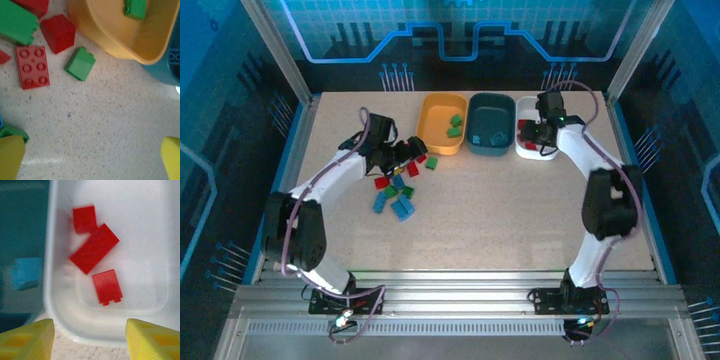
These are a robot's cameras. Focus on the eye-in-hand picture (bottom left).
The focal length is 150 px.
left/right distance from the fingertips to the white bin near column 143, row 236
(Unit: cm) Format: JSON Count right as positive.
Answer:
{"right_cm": 7.8}
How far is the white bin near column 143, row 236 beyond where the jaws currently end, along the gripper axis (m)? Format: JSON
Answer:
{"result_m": 0.141}
